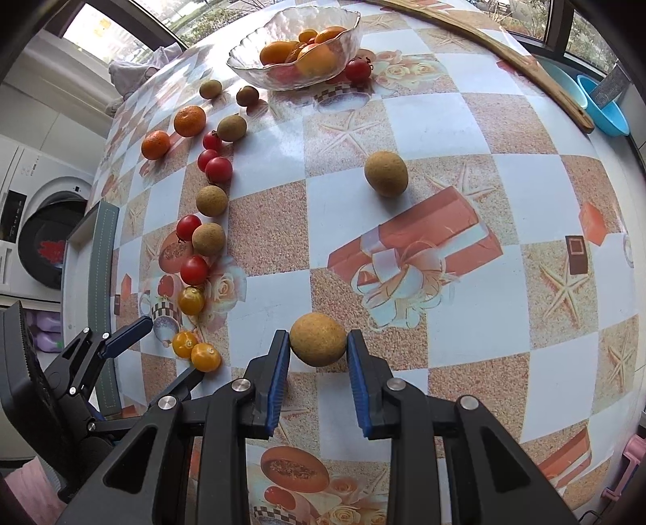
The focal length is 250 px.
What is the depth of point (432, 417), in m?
0.063
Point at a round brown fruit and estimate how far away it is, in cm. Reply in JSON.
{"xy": [319, 339], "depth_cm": 11.0}
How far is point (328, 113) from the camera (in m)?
0.165
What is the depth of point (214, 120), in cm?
21.4
